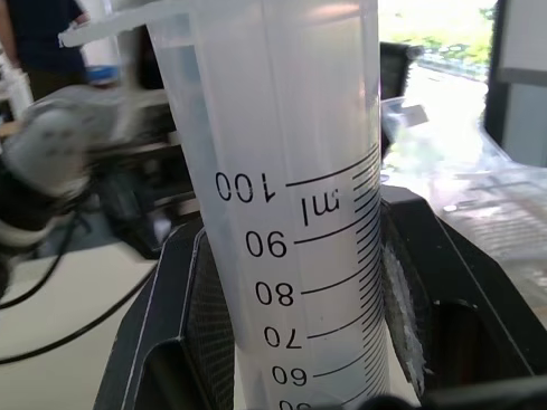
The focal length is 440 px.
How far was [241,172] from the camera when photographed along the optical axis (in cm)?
6.5

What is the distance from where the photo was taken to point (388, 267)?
0.264 ft

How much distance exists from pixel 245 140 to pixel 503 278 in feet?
0.138

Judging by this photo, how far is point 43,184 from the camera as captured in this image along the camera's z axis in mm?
282

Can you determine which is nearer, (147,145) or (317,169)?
(317,169)

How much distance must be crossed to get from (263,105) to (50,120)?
24.6cm

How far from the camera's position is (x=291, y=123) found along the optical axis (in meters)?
0.062

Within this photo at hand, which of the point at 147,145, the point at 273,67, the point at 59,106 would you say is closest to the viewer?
the point at 273,67

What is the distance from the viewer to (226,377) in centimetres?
7.5

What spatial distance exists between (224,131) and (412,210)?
35mm

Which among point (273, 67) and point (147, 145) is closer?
point (273, 67)

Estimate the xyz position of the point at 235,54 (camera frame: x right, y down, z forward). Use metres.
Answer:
(-0.005, -0.021, 0.060)

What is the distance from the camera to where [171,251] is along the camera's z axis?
7.7cm

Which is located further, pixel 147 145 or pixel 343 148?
pixel 147 145

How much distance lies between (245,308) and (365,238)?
2.4cm

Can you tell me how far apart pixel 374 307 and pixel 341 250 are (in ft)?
0.058

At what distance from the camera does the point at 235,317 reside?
0.268ft

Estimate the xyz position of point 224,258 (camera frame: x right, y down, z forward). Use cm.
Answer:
(-0.8, 0.9, 7.5)

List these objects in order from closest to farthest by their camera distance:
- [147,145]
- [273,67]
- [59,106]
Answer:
1. [273,67]
2. [147,145]
3. [59,106]

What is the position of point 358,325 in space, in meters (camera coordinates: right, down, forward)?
(0.015, 0.022, 0.081)

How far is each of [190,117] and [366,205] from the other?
0.103 feet

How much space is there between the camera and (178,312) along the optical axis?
2.50 inches

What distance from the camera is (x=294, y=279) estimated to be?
0.236 ft
